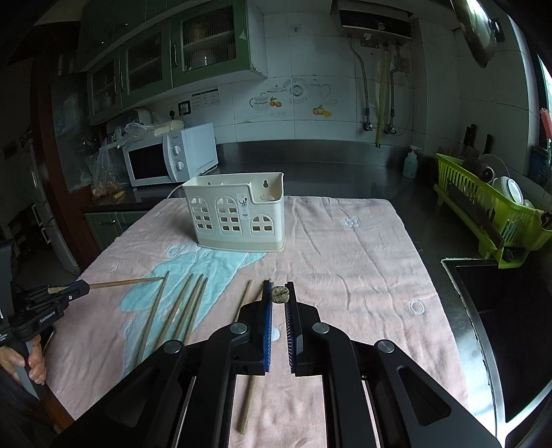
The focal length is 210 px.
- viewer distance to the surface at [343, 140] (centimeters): 100.9
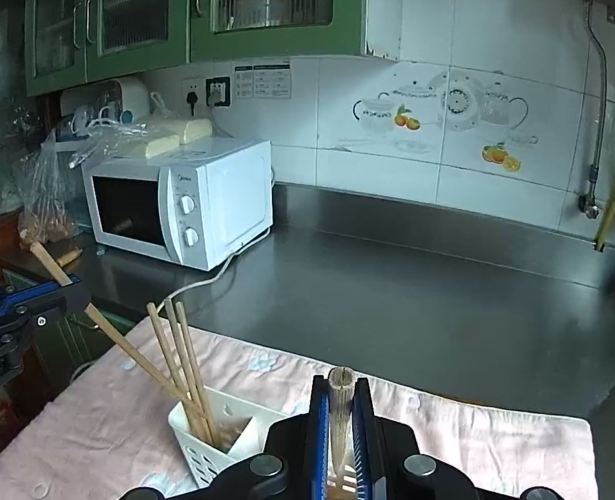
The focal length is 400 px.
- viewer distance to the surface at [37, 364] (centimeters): 120.3
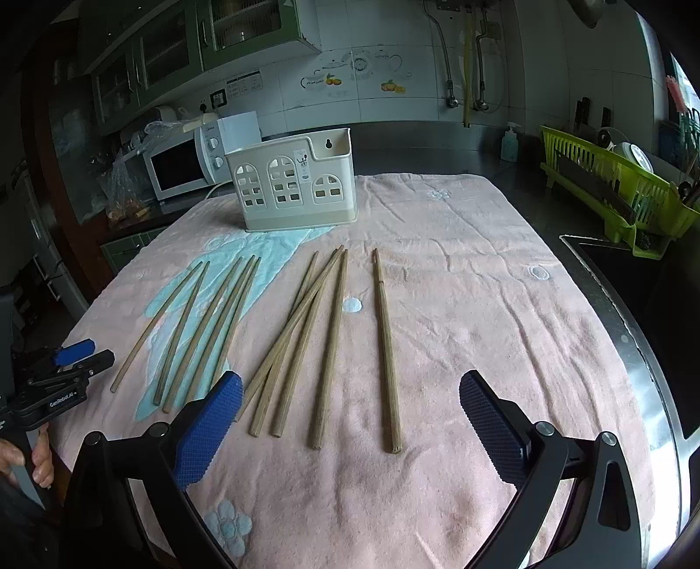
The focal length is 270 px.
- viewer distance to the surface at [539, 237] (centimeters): 33.2
